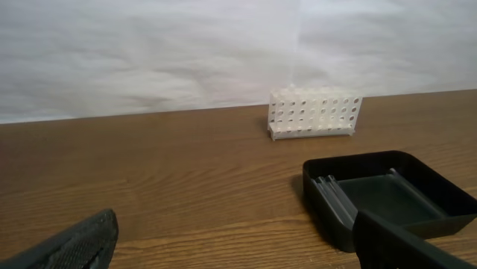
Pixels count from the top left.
What's the left-right separation from the fingertips to the black tray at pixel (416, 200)? -> That's 25.7 centimetres right.
What's the along-axis gap between the gripper tips and the black tray? -> Approximately 20.3 centimetres.
